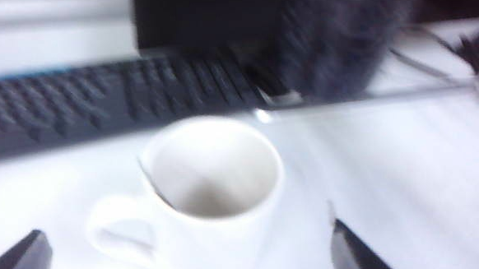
How far does the black keyboard near (76, 103) sit from the gripper fingertips?
About 35.8 cm.

